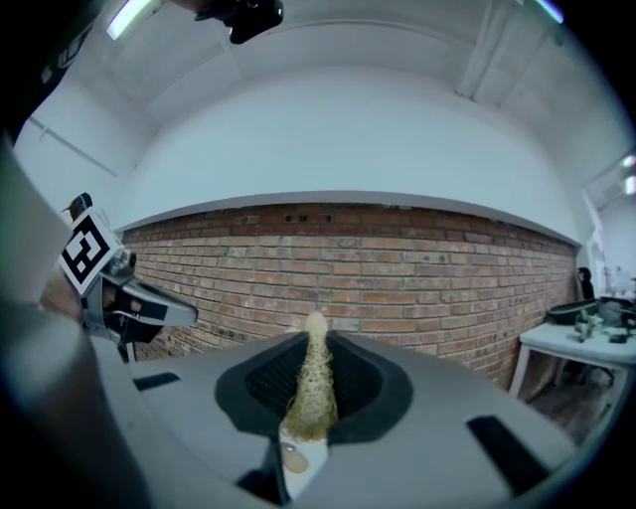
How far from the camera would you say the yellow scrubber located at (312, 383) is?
8.5 cm.
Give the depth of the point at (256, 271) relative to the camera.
67.4 cm.
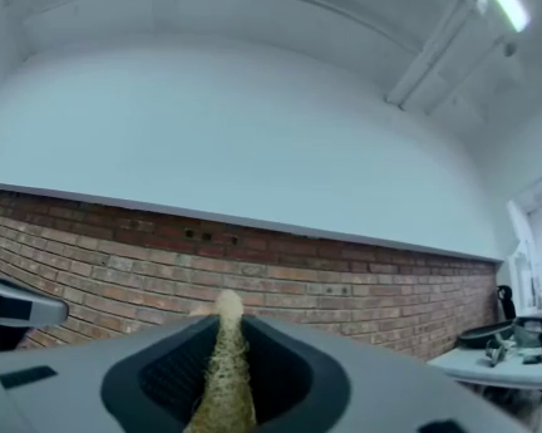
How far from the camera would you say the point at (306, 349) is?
6.7 cm.
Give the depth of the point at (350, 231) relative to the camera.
81.9 cm.
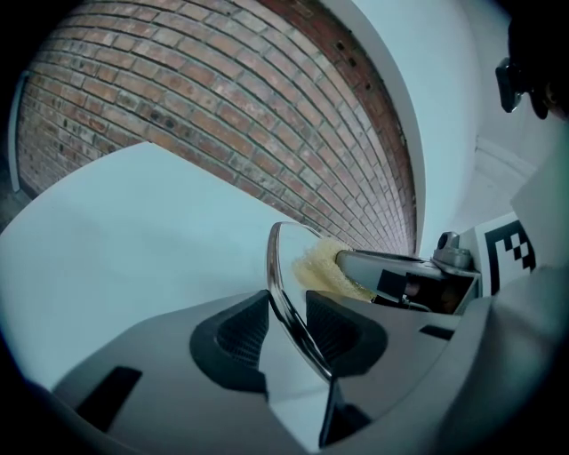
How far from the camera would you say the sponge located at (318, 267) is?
15.4 cm.
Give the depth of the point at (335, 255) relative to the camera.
15.3 cm.
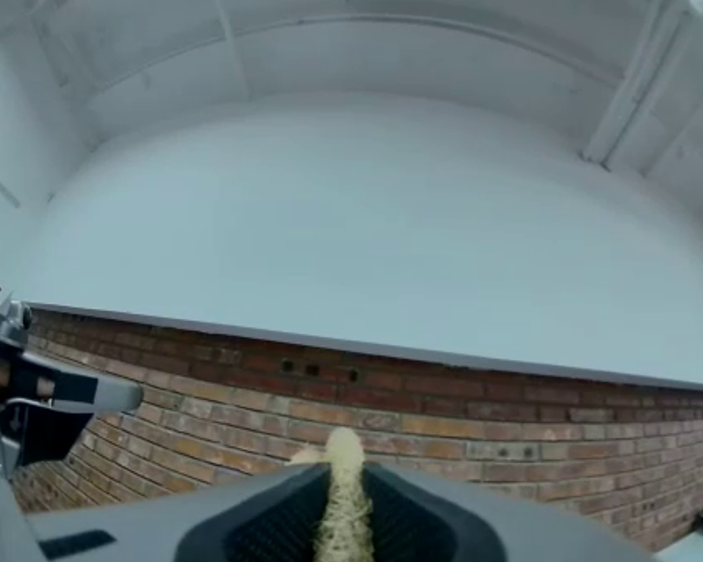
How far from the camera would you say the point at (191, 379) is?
65.7 cm.
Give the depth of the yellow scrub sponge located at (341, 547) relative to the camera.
6.3 cm.
